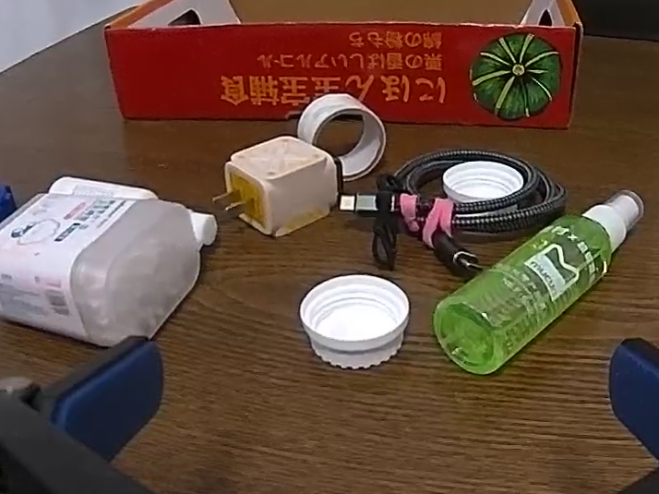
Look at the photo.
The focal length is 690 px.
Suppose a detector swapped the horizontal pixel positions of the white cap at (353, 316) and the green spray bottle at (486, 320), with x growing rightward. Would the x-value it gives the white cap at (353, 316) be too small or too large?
too large
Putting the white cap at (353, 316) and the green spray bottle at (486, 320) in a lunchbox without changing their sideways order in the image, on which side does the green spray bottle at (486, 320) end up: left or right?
right
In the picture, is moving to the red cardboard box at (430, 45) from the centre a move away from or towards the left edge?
away from
